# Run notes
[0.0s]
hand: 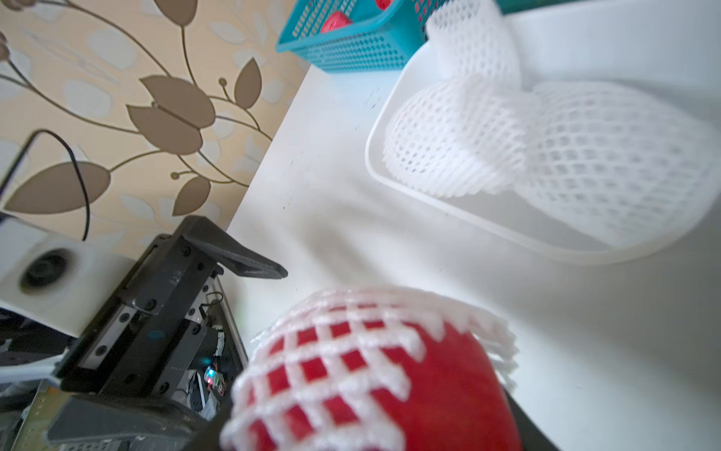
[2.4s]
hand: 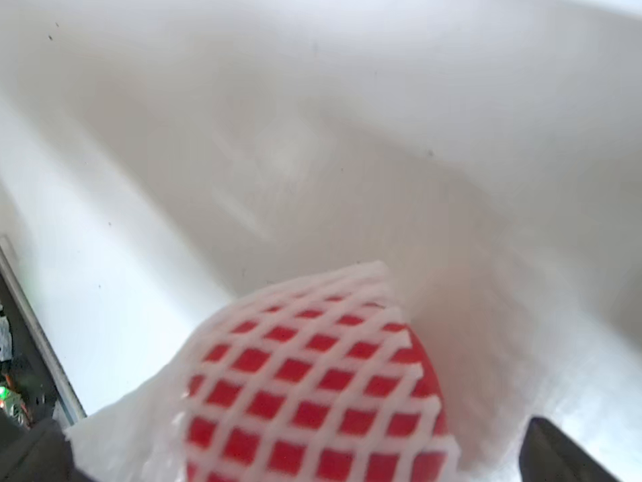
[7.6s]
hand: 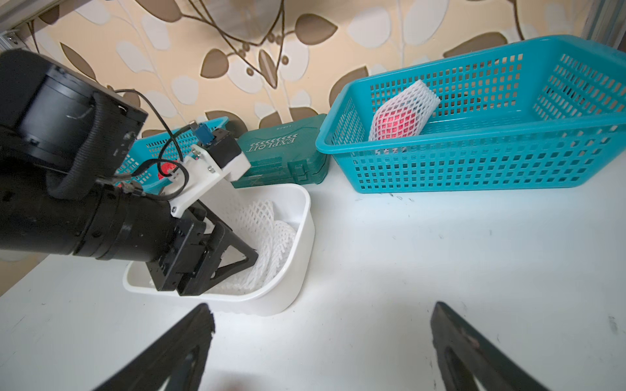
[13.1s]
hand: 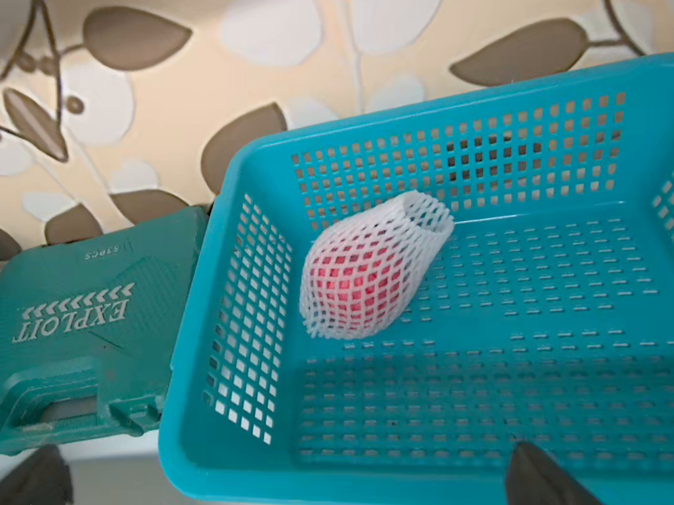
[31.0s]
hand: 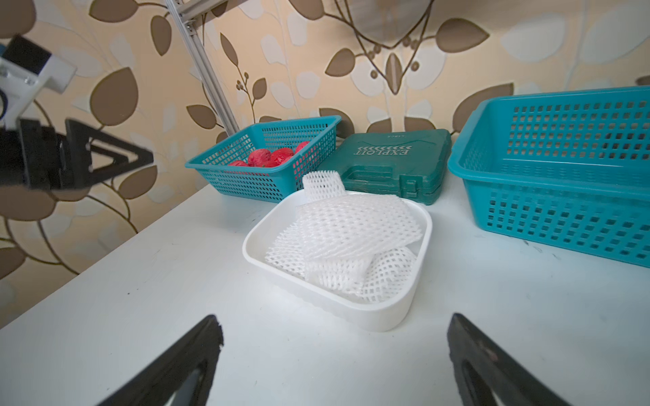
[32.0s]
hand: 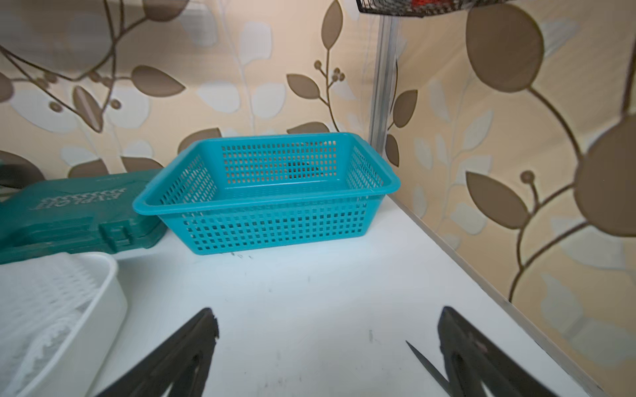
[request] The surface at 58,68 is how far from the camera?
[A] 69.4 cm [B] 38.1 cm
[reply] B
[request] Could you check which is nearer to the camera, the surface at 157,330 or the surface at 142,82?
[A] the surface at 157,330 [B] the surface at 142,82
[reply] A
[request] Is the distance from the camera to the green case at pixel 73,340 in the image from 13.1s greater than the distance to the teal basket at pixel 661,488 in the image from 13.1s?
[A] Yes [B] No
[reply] A
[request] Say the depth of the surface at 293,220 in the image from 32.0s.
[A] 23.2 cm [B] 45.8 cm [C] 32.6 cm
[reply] C
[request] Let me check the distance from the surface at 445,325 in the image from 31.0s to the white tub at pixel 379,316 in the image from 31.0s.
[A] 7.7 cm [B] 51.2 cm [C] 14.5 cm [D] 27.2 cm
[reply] A
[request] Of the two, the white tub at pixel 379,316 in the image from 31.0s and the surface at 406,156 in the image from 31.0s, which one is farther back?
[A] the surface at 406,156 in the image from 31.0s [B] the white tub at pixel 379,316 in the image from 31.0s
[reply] A
